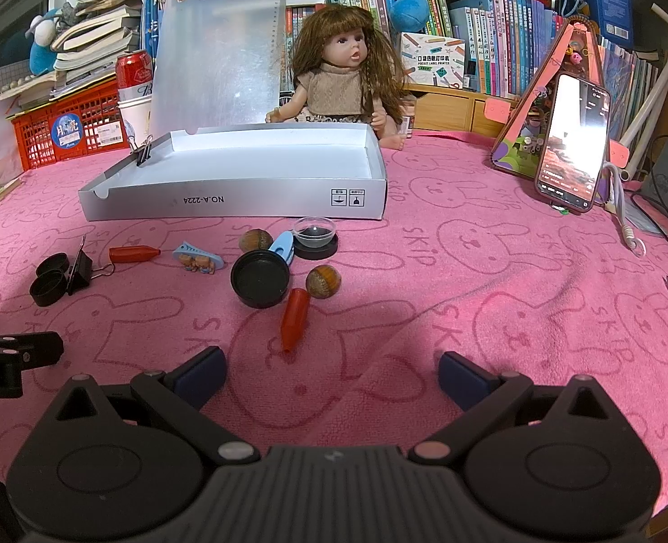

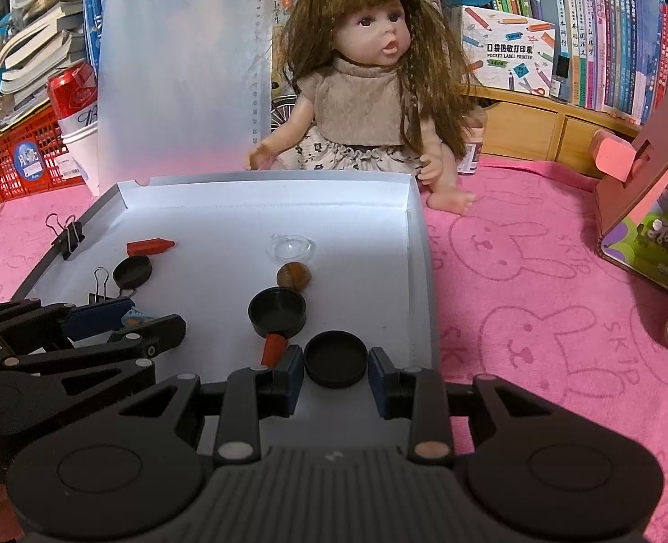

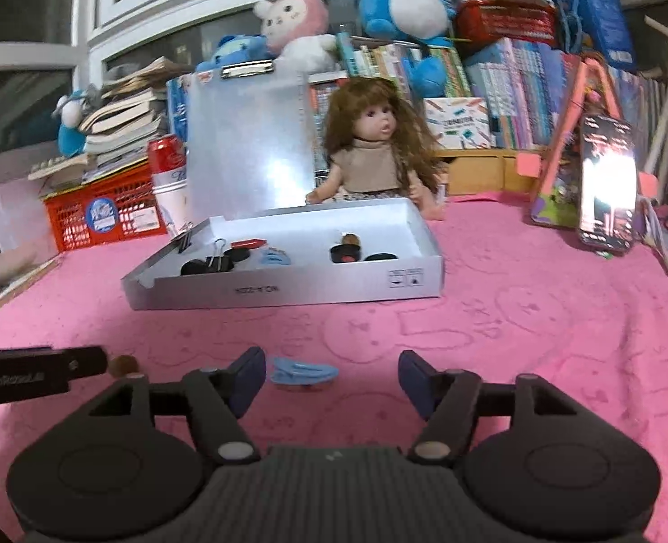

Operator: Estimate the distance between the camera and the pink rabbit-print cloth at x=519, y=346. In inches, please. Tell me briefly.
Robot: 7.7 inches, roughly.
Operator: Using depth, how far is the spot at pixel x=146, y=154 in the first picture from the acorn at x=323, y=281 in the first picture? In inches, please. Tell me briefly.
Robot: Estimated: 13.5 inches.
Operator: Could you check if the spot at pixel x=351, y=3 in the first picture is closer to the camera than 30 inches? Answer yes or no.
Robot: Yes.
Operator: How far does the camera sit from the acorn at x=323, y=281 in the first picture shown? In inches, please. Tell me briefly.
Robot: 7.6 inches or so.
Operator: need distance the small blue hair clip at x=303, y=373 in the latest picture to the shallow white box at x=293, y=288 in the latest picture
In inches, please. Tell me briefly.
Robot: About 3.9 inches, straight-line.
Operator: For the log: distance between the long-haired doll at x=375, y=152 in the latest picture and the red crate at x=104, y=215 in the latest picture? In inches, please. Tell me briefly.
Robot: That's roughly 22.6 inches.
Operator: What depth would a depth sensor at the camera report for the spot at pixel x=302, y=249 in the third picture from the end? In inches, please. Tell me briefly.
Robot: Roughly 8.9 inches from the viewpoint.
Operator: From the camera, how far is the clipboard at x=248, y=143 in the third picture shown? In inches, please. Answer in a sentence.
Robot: The clipboard at x=248, y=143 in the third picture shown sits about 20.9 inches away.
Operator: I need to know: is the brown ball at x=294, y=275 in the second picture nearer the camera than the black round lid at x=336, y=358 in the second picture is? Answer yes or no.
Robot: No.
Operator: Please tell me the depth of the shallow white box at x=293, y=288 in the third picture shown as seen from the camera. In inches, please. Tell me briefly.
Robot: I'd say 10.6 inches.
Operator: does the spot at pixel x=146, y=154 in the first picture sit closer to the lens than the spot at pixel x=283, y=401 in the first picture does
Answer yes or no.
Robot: No.
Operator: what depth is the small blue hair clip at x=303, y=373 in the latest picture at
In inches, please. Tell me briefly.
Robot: Somewhere near 7.1 inches.
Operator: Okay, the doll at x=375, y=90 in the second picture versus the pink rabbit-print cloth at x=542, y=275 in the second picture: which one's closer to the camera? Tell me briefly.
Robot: The pink rabbit-print cloth.
